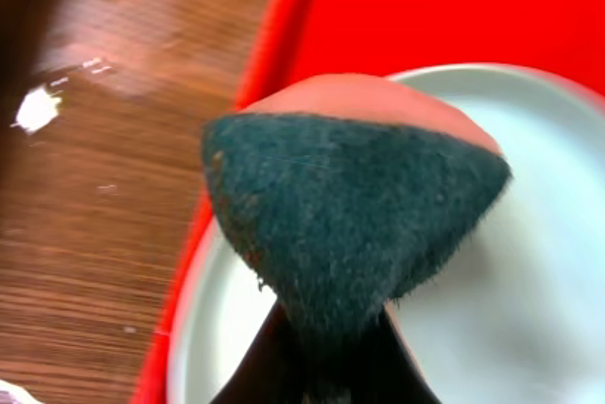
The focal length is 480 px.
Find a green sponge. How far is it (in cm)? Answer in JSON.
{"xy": [351, 199], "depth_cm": 6.8}
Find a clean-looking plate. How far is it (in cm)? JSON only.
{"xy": [574, 268], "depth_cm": 17.8}
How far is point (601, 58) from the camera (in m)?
0.186
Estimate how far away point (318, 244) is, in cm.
6.7
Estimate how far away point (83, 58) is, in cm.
14.6
